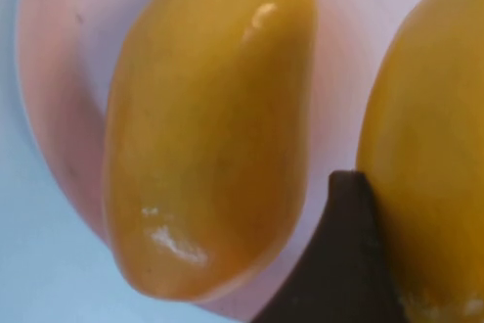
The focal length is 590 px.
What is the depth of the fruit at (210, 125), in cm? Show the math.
True span: about 6.3 cm
Edges: (106, 119), (306, 132)
Span in pixels = sqrt((306 - 106)^2 + (132 - 119)^2) = 200 px
Depth = focal length * true span / span in pixels = 590 * 6.3 / 200 = 18.6 cm
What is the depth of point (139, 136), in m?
0.177
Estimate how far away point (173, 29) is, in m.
0.168
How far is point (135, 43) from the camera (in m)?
0.175
